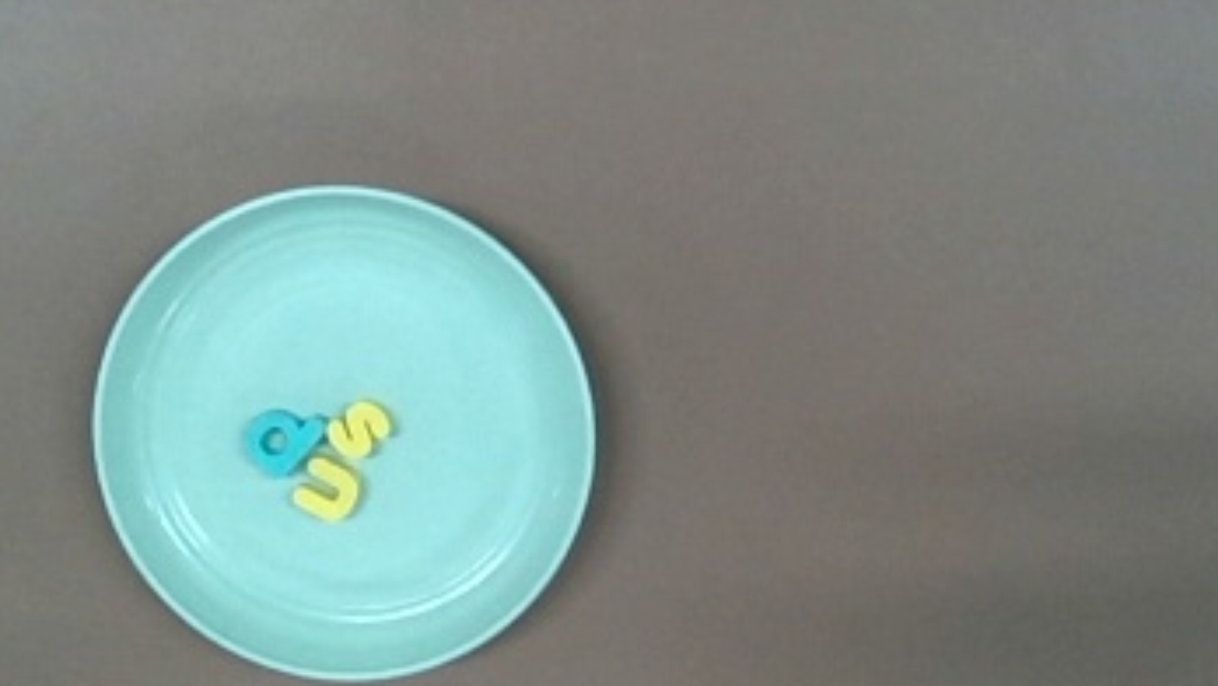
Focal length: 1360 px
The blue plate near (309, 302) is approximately 19.7 cm in width.
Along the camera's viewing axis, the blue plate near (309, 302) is 54.6 cm out.
